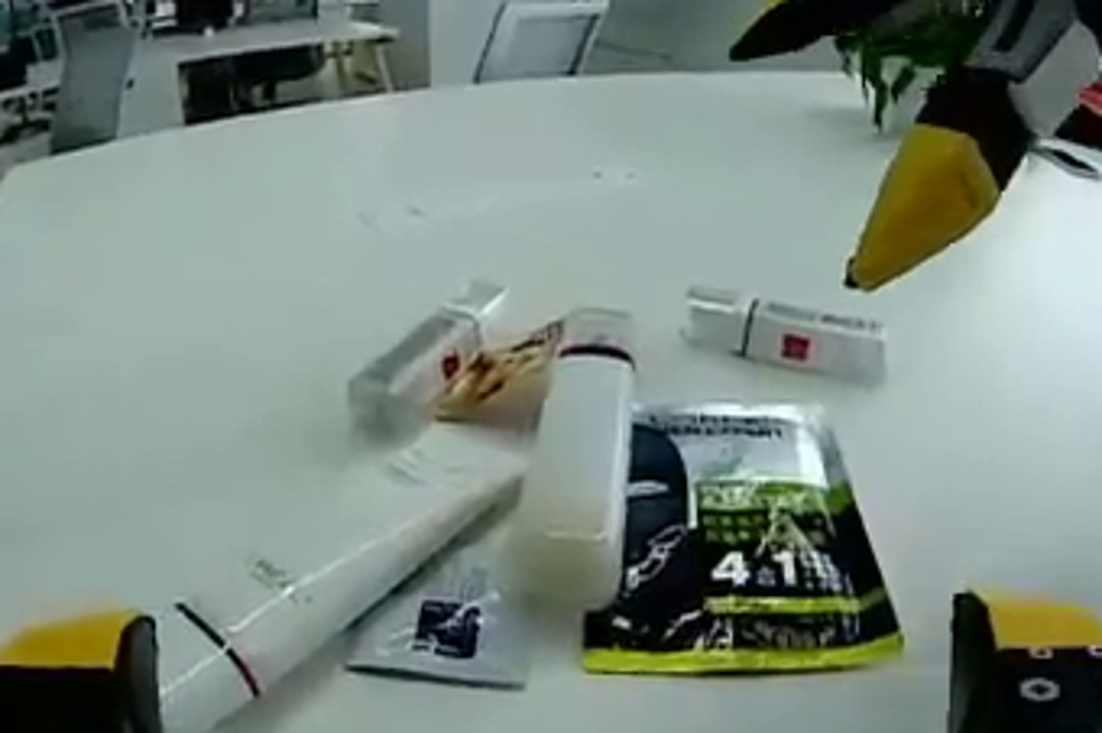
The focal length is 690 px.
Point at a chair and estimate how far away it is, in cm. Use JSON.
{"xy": [536, 34], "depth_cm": 131.7}
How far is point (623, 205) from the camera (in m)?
0.621
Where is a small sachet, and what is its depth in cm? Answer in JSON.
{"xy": [445, 627], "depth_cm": 22.3}
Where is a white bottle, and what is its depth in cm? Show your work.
Pixel: (568, 475)
Opposite edges: (532, 455), (626, 463)
Size in pixels = √((626 - 532)² + (463 - 455)²) = 94 px
True size ≈ 3.5 cm
Distance from the camera = focal length · true size / size in pixels = 690 · 3.5 / 94 = 25.7 cm
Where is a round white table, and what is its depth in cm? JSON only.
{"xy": [144, 267], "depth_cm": 49.0}
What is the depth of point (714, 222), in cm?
58.6
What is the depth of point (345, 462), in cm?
30.5
